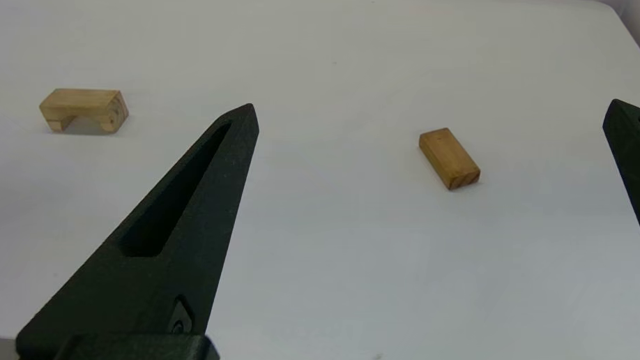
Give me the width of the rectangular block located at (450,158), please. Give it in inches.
1.2 inches
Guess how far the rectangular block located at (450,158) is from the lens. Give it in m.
0.368 metres
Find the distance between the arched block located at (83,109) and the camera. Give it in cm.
38.3 centimetres
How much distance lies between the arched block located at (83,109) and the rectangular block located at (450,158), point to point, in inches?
12.4 inches
